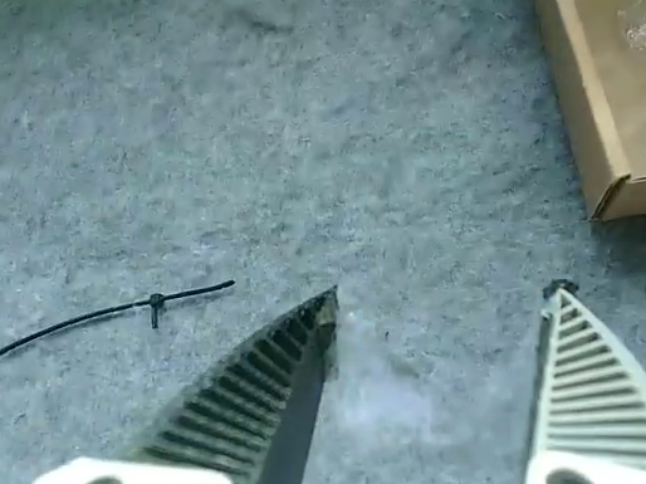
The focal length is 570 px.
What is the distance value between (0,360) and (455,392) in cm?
19.3

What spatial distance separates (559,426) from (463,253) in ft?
0.42

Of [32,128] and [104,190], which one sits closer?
[104,190]

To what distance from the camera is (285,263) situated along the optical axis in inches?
9.11

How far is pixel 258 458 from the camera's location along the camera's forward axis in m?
0.09

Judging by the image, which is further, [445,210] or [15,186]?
[15,186]

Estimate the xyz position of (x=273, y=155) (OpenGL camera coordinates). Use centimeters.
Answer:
(-2.2, 3.8, -24.7)

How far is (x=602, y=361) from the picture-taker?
3.93 inches

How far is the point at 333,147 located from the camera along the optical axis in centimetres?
24.0

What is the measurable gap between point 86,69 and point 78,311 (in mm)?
122

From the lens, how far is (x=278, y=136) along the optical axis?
249 millimetres

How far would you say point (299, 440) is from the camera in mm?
110

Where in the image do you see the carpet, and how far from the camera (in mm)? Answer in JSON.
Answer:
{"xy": [265, 110], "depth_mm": 254}

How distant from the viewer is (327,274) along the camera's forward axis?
0.23 meters

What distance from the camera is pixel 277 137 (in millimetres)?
249

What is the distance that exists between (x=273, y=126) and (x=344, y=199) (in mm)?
49

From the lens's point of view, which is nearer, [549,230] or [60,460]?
[549,230]

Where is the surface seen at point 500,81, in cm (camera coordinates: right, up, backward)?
(7.3, 6.6, -22.9)
